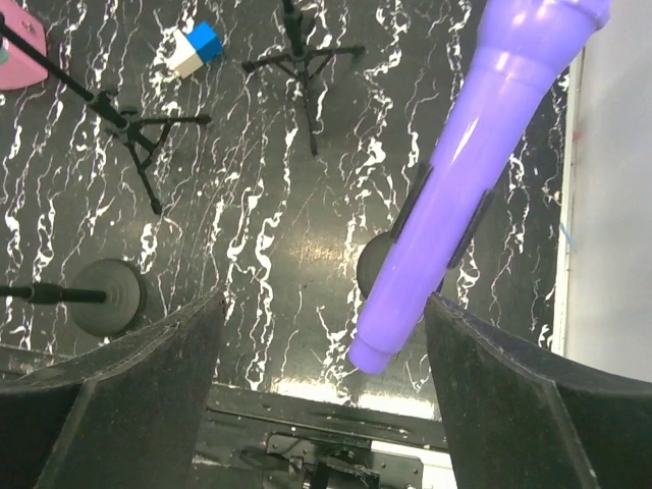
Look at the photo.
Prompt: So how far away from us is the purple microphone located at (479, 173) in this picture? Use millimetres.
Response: 184 mm

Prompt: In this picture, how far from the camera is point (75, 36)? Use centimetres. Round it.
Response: 64 cm

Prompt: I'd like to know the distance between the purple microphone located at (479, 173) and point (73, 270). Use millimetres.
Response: 591 mm

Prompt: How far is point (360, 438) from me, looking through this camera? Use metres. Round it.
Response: 0.52 m

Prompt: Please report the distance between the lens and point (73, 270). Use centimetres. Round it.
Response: 58 cm

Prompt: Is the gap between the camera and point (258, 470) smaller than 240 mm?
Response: No

